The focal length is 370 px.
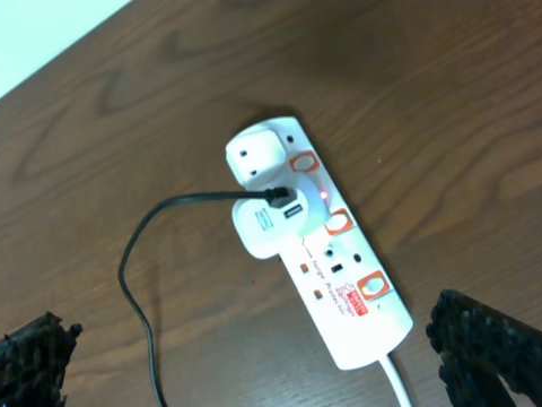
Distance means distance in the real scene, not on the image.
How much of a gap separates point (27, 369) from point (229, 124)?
29.4 centimetres

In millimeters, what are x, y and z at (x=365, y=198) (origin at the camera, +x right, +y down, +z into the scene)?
(78, -4, 315)

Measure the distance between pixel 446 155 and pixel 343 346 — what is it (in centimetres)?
17.0

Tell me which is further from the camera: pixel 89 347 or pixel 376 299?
pixel 89 347

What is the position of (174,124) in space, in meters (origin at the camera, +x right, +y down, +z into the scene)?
(-0.097, -0.078, 0.358)

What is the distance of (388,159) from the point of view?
314mm

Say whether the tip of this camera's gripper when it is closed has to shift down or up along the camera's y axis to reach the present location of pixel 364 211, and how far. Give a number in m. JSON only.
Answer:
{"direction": "up", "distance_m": 0.027}

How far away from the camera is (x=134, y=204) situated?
35.9 cm

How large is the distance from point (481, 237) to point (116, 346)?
33.7 centimetres

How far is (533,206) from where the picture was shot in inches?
11.42

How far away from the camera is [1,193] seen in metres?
0.40

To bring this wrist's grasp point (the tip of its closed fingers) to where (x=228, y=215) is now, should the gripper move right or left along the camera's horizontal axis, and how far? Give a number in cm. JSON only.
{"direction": "left", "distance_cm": 3.0}

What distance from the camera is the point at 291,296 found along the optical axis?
1.044 feet

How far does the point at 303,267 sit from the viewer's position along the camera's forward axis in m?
0.29

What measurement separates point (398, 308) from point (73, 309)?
31.1 cm

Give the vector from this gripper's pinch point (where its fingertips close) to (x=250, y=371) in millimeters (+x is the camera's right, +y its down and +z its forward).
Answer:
(-9, 112, 225)

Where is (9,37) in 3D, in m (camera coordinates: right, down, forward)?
(-0.271, -0.172, 0.352)

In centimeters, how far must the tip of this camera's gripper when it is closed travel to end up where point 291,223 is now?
17.3

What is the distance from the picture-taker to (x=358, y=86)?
12.81 inches

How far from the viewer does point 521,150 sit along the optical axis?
0.30 m

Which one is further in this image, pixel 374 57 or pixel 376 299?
pixel 374 57

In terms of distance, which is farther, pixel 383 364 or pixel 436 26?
pixel 436 26

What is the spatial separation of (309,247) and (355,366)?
9.5 cm

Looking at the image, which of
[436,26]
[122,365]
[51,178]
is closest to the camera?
[436,26]

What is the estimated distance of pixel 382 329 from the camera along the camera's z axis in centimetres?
27.8

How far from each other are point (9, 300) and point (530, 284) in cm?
49.3

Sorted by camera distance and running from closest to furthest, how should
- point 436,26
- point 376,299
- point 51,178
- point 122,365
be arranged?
point 376,299, point 436,26, point 122,365, point 51,178
